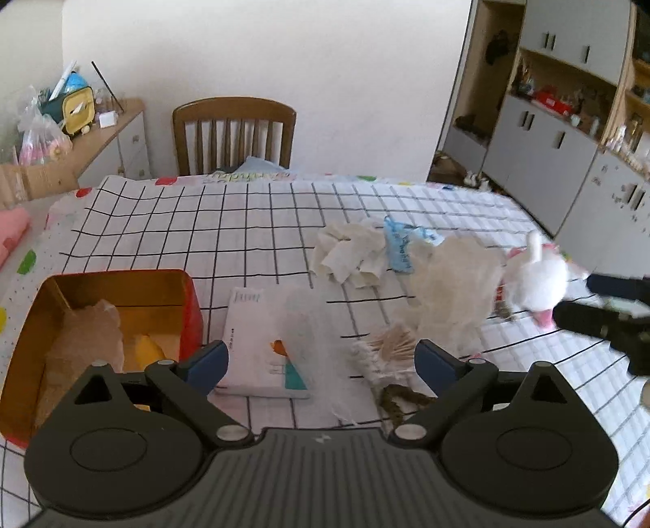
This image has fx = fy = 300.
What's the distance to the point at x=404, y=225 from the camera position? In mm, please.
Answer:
441
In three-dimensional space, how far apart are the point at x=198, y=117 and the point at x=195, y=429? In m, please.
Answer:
1.09
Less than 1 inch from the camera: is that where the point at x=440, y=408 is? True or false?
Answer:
false
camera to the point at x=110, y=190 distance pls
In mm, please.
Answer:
410
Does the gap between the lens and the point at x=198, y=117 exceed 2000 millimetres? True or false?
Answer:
false
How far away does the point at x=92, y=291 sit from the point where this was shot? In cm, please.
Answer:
25
